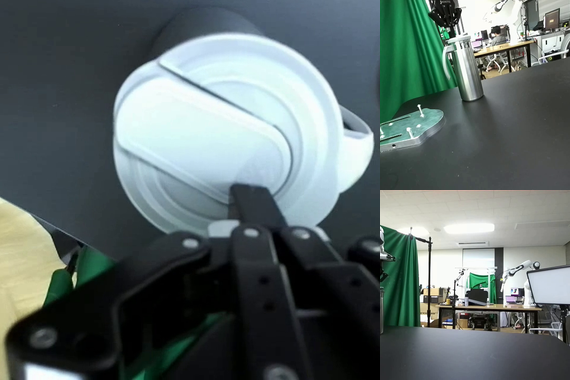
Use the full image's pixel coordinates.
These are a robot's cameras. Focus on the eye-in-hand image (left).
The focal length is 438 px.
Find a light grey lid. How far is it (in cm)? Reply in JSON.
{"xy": [308, 98], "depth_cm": 16.0}
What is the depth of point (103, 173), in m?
0.432
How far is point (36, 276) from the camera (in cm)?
139.5
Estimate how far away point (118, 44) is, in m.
0.385
